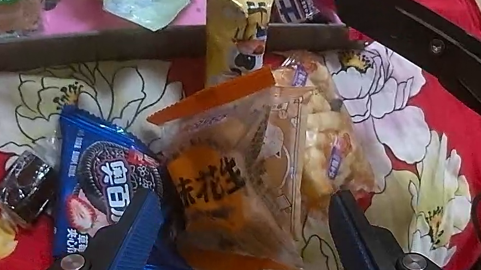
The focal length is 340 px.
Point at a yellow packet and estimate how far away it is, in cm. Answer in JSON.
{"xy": [236, 29], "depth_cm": 14.4}
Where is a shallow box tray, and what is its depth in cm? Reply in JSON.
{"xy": [124, 48], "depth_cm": 15.8}
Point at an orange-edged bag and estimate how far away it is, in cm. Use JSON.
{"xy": [227, 177], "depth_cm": 11.9}
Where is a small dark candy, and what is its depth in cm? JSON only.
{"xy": [23, 187], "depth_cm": 11.8}
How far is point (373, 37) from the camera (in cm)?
10.5
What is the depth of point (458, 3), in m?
0.37
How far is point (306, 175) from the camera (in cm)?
16.8
